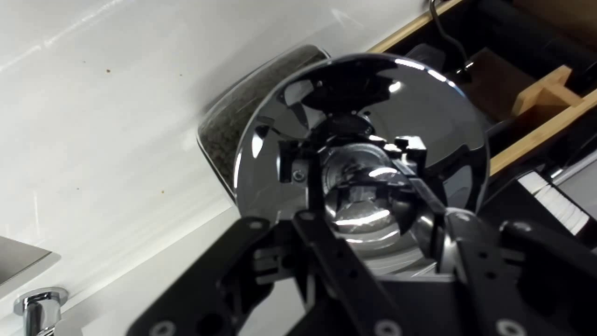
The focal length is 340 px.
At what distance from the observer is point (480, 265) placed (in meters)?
0.092

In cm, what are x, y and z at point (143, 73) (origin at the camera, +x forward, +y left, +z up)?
(28.9, 13.2, 8.2)

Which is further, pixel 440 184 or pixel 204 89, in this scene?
pixel 204 89

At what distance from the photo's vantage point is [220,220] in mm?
480

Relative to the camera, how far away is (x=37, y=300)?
417 mm

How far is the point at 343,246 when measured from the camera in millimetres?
100

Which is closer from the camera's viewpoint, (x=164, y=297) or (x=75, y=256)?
(x=164, y=297)

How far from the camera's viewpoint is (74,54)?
0.254 meters

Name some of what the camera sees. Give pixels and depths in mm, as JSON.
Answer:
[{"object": "jar", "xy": [253, 93], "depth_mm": 295}, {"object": "round chrome lid", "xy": [439, 121], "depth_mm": 172}]

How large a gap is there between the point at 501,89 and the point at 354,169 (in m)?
0.377

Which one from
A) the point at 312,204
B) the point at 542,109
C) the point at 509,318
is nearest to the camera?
the point at 509,318

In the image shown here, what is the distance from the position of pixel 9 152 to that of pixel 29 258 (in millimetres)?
156

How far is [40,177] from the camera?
1.019 ft

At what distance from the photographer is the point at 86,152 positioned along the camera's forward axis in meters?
0.315

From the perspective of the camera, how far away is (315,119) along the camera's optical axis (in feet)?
0.562

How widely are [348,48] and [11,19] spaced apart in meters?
0.294

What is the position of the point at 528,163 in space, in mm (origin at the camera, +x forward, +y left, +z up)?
(307, -205, 5)

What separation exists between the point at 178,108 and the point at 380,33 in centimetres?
23.9
